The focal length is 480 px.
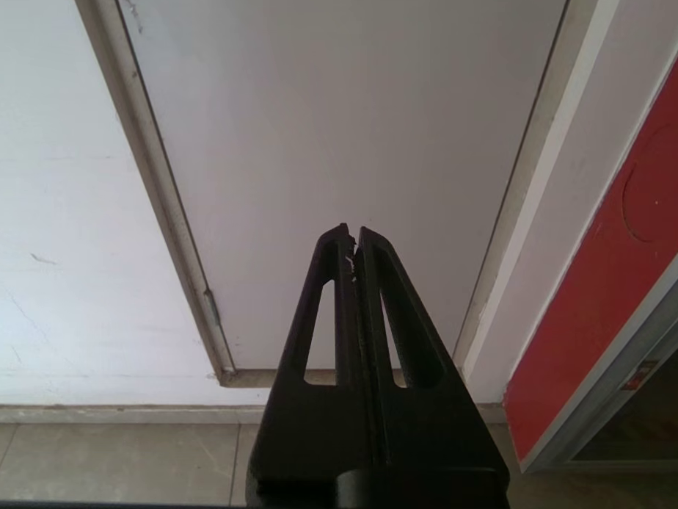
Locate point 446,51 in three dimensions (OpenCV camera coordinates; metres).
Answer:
(0.124, -0.237, 0.567)

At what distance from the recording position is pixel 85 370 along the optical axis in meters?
1.033

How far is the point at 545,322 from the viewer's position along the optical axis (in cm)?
87.9

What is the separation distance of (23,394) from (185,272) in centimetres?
66.6

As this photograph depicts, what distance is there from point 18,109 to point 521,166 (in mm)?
671

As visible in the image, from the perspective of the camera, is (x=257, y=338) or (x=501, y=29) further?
(x=257, y=338)

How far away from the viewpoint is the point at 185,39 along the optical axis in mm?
543

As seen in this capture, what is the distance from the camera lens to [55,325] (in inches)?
35.56

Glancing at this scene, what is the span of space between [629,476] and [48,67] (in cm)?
136.3

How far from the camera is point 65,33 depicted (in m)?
0.505

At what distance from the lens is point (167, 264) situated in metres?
0.780

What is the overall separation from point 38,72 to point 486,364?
3.087ft

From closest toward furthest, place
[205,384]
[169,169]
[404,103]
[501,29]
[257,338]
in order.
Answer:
[501,29], [404,103], [169,169], [257,338], [205,384]

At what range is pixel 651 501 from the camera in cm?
107.7

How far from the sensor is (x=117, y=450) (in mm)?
1156

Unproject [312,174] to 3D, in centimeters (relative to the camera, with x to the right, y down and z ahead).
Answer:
(-3.9, -11.7, 69.1)

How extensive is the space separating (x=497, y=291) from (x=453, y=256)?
0.117 metres

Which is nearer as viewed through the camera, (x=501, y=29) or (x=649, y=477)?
(x=501, y=29)

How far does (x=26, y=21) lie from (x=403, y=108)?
44.2 cm

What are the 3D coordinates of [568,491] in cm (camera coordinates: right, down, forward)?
(51.7, 53.5, 109.5)

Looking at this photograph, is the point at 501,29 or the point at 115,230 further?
the point at 115,230

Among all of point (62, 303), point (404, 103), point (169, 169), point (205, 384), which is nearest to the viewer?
point (404, 103)

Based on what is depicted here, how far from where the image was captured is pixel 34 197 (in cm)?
67.1
